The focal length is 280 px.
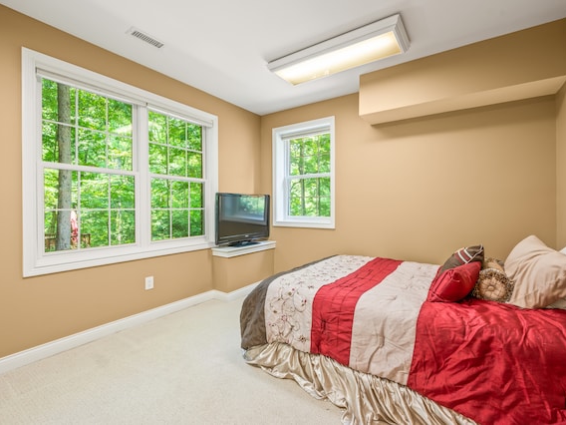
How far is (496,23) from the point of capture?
2.22m

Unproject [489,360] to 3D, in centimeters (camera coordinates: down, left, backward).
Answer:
(73, -102, -138)

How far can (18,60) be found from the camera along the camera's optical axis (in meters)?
2.10

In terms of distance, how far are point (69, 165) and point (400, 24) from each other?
9.79 feet

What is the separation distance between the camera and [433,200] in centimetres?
304

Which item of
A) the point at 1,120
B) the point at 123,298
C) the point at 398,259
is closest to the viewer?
the point at 1,120

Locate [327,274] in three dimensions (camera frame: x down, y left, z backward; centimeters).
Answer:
(54, -39, -242)

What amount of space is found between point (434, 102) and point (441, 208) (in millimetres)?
1095

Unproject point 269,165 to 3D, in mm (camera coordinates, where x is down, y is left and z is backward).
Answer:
(-737, 209, -4329)

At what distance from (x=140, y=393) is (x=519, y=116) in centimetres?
385

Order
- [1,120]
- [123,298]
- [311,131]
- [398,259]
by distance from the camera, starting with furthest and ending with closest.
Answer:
1. [311,131]
2. [398,259]
3. [123,298]
4. [1,120]

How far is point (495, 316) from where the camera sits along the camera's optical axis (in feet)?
4.94

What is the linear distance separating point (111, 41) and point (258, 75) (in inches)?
55.3

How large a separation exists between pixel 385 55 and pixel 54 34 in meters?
2.82

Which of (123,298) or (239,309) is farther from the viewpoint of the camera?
(239,309)

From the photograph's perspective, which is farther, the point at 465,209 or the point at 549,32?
the point at 465,209

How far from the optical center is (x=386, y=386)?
1.60m

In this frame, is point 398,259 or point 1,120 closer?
point 1,120

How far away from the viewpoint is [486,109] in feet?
9.03

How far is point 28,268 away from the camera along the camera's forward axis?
216cm

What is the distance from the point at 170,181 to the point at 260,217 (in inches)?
52.9

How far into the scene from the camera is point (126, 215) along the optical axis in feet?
9.55

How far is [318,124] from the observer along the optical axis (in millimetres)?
3867
